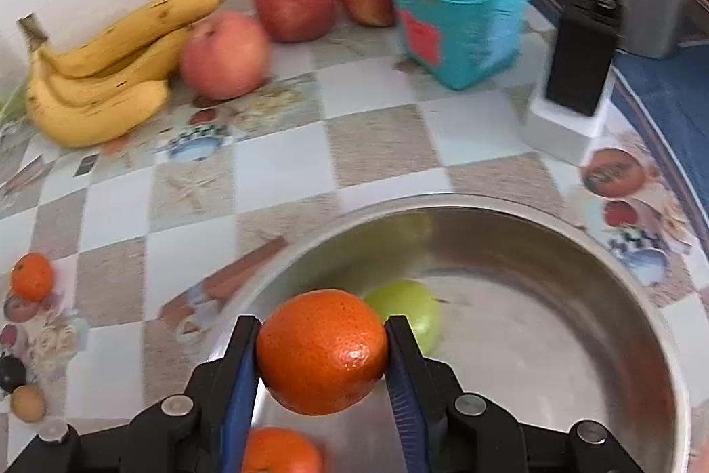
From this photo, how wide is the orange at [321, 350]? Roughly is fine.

0.03 m

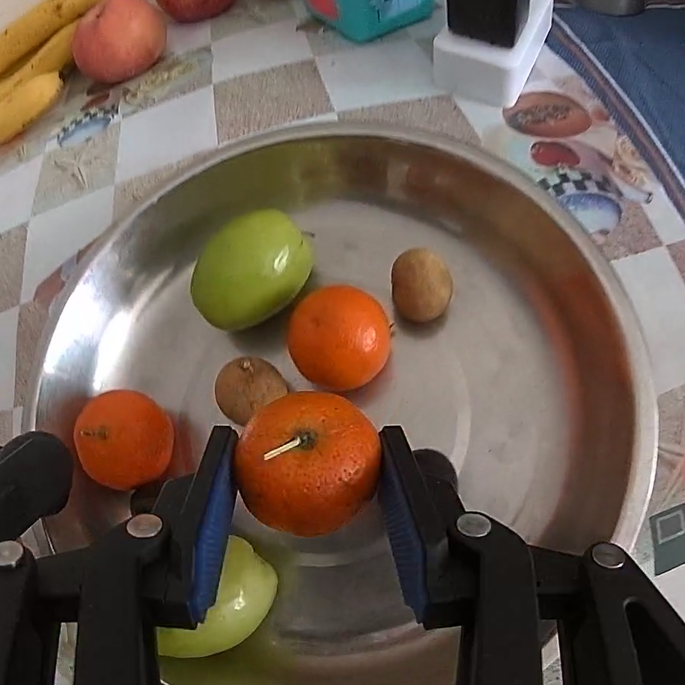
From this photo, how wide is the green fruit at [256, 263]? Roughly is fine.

0.05 m

